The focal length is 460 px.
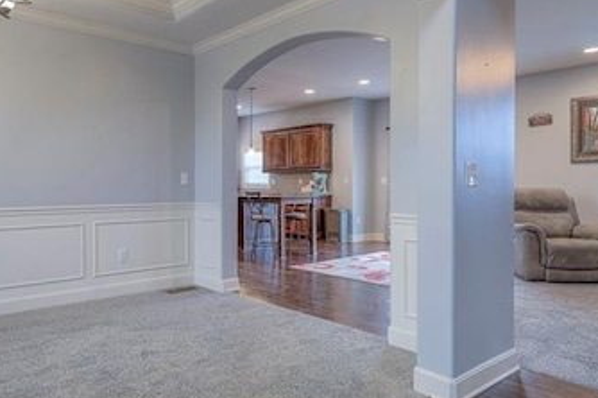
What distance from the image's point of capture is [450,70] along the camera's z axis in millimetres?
2405

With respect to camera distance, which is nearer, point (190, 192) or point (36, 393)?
point (36, 393)

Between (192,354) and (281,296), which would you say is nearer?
(192,354)

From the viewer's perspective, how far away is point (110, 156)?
4248mm

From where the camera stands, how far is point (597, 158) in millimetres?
6817

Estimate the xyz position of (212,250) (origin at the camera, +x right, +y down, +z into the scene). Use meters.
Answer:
(-0.94, 0.53, 4.73)

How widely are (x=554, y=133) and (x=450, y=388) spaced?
5.84 metres

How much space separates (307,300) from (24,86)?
3179mm

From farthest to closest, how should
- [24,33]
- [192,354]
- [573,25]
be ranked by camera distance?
[573,25]
[24,33]
[192,354]

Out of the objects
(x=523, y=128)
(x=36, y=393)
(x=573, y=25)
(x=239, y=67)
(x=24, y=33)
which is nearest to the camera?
(x=36, y=393)

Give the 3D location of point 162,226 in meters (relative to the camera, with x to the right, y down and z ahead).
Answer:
(-1.47, 0.29, 4.66)

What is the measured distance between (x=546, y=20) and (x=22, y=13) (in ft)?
16.3

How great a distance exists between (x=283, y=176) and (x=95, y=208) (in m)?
6.40

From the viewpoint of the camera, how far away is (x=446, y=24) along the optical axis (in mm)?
2407

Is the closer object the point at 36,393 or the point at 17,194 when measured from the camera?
the point at 36,393

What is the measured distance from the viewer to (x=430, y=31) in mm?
2473

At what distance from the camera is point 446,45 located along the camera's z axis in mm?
2417

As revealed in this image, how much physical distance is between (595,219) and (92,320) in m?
6.65

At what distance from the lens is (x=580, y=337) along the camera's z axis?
3.55 meters

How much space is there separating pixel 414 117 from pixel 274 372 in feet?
6.11

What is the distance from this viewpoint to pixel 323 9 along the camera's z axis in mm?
3674

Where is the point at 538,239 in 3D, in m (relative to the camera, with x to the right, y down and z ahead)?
(2.60, 0.45, 5.56)

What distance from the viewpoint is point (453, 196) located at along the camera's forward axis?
7.88ft
